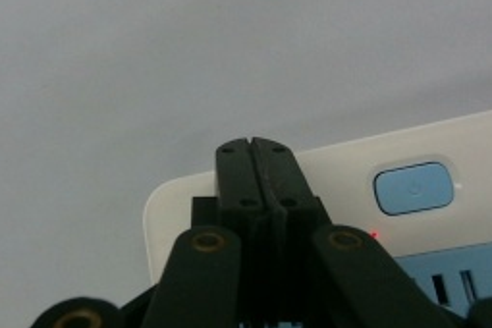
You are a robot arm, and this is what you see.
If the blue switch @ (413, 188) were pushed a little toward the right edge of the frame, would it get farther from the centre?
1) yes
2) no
1) yes

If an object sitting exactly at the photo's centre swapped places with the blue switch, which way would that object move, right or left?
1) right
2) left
1) right

